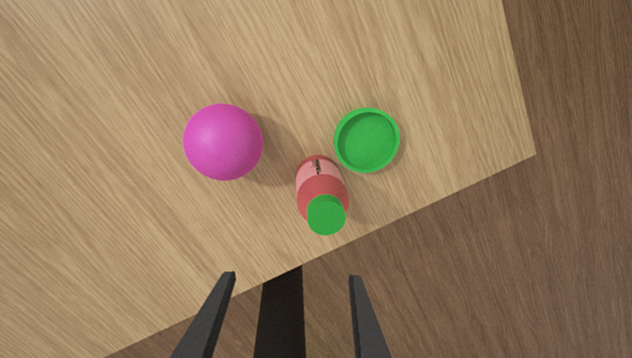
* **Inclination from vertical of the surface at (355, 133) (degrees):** 90 degrees
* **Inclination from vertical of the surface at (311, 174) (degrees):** 0 degrees
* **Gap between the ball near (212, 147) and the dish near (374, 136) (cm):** 6.8 cm
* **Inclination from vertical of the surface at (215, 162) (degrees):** 78 degrees
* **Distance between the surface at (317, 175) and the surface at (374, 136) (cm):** 8.4 cm
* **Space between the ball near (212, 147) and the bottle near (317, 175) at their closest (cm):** 4.0 cm
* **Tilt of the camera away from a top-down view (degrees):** 22 degrees
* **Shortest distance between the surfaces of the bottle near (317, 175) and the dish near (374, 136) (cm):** 0.6 cm
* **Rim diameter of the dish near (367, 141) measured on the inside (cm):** 5.8 cm
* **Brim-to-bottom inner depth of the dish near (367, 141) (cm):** 1.0 cm
